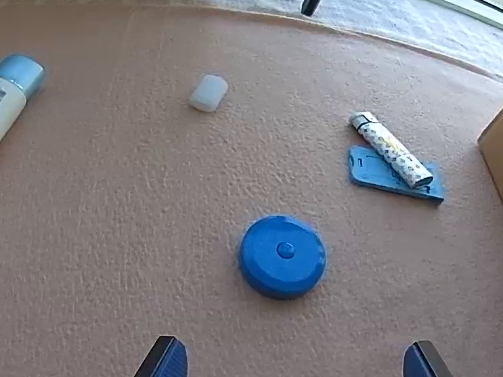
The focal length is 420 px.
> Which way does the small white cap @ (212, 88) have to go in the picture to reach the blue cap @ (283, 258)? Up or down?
down
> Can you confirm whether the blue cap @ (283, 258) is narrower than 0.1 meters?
yep
